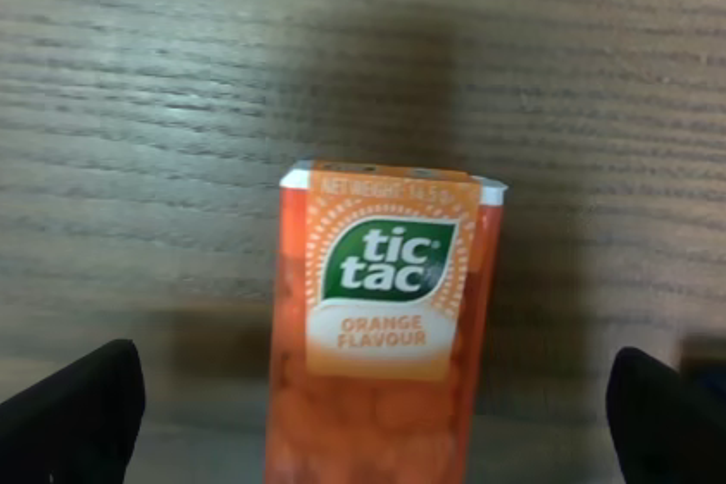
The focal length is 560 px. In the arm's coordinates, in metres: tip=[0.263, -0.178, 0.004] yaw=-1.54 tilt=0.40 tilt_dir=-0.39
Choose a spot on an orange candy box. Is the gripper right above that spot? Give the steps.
Orange candy box: at (385, 329)
Going straight down, the gripper lands at: (365, 381)
Offset right in the picture ≈ 0.002 m
Offset up in the picture ≈ 0.013 m
Picture right, in the arm's axes = (cos(yaw), sin(yaw)) = (cos(-1.54), sin(-1.54)) = (0.031, -1.000)
Picture up, in the arm's axes = (-sin(yaw), cos(yaw)) = (1.000, 0.031)
Move = offset right × picture right + offset up × picture up = 0.002 × (0.031, -1.000) + 0.013 × (1.000, 0.031) = (0.013, -0.002) m
Target = tip + move = (0.263, -0.178) + (0.013, -0.002) = (0.276, -0.180) m
Distance to move = √(0.013² + (-0.002)²) = 0.013 m
Lined up (within 0.02 m)? 0.013 < 0.02, so yes
